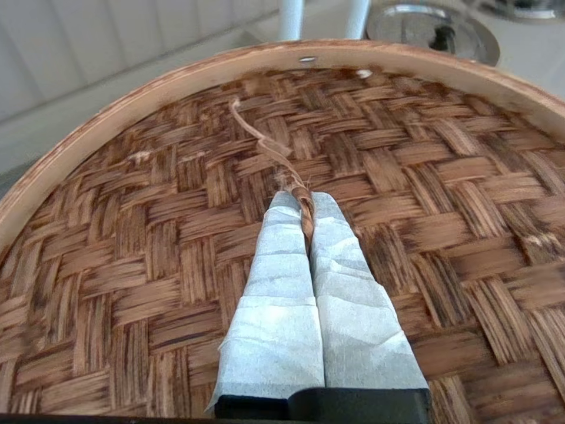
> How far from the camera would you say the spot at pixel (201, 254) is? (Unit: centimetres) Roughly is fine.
About 16 centimetres.
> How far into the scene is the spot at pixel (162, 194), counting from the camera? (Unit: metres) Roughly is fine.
About 0.18 metres.
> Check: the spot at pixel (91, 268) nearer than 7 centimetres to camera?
Nope.
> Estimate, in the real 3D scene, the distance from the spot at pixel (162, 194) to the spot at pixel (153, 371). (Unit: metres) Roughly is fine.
About 0.08 metres.
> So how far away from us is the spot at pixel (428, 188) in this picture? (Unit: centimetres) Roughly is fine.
About 17 centimetres.
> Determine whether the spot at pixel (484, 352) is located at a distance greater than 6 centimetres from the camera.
Yep.
